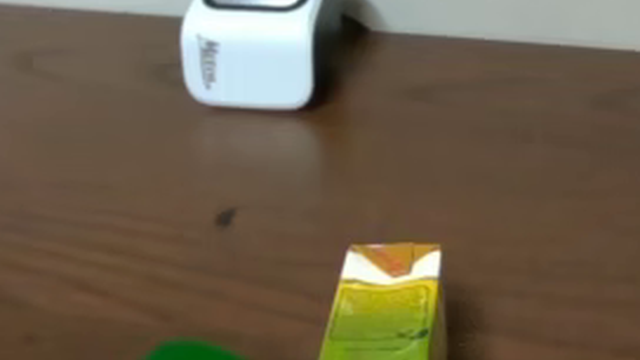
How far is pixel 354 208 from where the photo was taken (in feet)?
1.381

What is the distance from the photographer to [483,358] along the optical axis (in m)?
0.321

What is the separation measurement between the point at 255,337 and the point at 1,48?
40.6cm

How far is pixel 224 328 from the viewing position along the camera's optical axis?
356 millimetres

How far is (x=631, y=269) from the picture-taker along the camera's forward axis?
354 mm

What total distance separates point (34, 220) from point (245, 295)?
139 mm

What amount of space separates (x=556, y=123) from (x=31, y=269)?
0.306 meters

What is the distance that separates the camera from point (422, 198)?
0.423m

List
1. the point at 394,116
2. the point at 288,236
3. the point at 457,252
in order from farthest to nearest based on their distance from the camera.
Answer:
the point at 394,116 > the point at 288,236 > the point at 457,252

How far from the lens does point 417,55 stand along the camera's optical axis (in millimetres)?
576

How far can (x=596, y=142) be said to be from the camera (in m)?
0.453

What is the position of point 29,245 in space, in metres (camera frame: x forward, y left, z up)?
(0.424, 0.142, -0.032)

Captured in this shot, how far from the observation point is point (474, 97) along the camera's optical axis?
51.4cm

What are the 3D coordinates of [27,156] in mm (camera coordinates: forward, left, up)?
(501, 171, 15)

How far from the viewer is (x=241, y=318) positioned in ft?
1.184

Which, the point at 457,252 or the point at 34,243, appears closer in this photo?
the point at 457,252

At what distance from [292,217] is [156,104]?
0.171m

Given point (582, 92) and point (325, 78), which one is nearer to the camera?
point (582, 92)

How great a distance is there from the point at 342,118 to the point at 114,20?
0.902ft

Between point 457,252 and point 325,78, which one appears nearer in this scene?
point 457,252

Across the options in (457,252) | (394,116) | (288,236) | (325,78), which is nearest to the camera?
(457,252)

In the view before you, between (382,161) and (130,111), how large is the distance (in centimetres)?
18.3

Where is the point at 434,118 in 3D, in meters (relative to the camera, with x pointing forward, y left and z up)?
(0.495, -0.075, 0.040)
